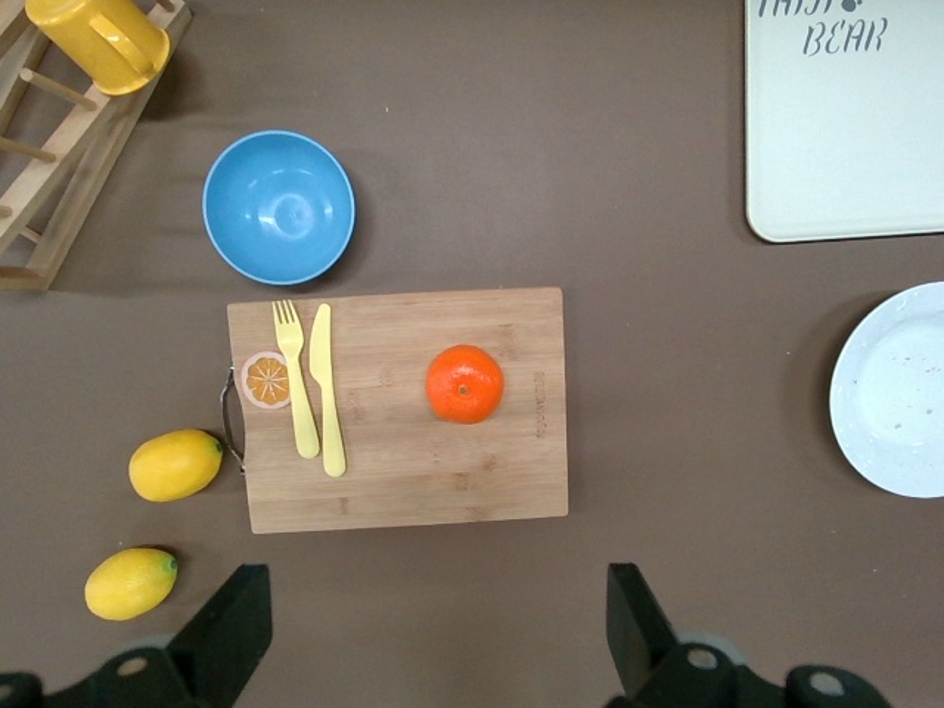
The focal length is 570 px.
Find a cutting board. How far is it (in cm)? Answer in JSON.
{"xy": [421, 471], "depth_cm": 58.3}
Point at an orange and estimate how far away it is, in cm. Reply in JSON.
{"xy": [463, 376], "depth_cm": 51.6}
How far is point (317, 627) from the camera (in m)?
0.615
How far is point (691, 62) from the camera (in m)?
0.554
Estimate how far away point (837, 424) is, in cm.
57.9
